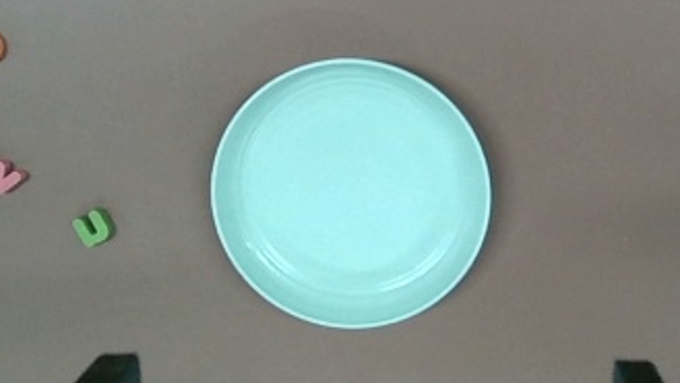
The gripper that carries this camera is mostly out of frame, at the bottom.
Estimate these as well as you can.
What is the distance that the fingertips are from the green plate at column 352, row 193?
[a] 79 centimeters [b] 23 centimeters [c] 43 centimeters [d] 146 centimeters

[c]

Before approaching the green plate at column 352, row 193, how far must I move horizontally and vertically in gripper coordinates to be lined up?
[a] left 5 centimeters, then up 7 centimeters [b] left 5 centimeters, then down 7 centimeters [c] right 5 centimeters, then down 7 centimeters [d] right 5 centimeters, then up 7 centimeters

[b]

